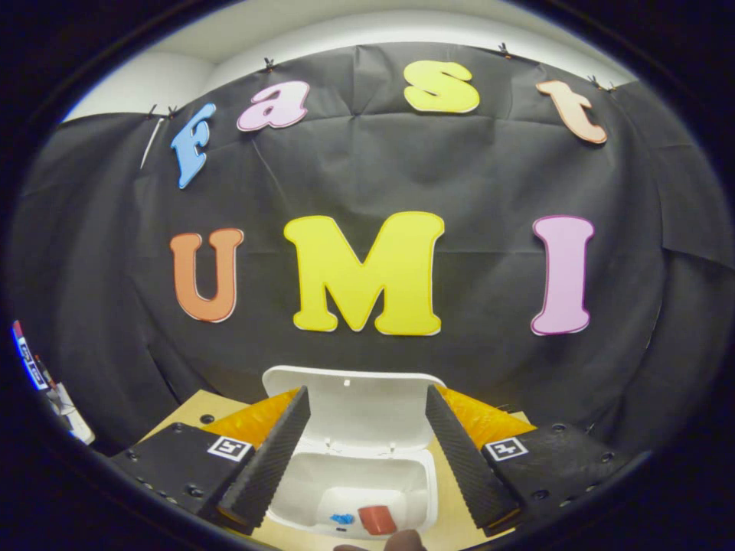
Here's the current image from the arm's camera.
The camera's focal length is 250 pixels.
the surface at (287, 174) / the surface at (210, 344) distance (inches) = 22.7
direct distance the surface at (163, 256)–the surface at (189, 334) (inches) = 11.9
the surface at (189, 334) distance from lens (inches) = 24.5
